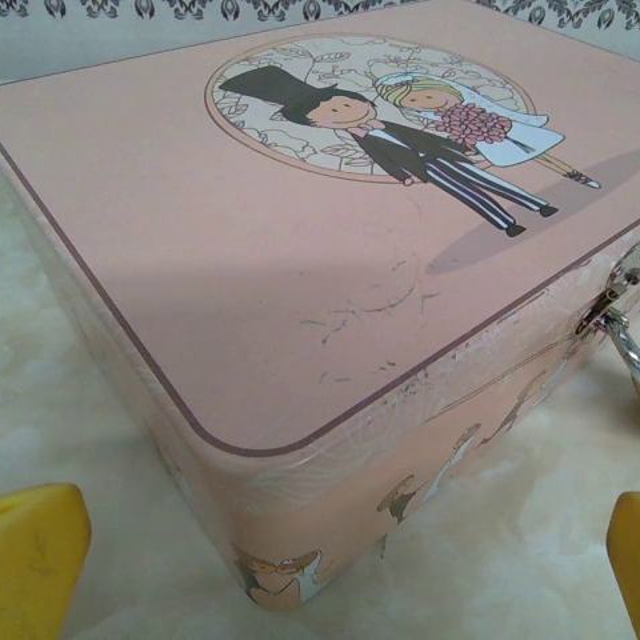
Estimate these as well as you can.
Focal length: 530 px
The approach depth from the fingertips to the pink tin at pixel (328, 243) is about 54 mm.
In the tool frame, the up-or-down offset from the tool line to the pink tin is 34 mm up.
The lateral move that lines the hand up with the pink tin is 5 mm to the left.
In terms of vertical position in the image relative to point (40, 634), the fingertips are further up.
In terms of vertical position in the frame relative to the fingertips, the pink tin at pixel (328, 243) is further up.
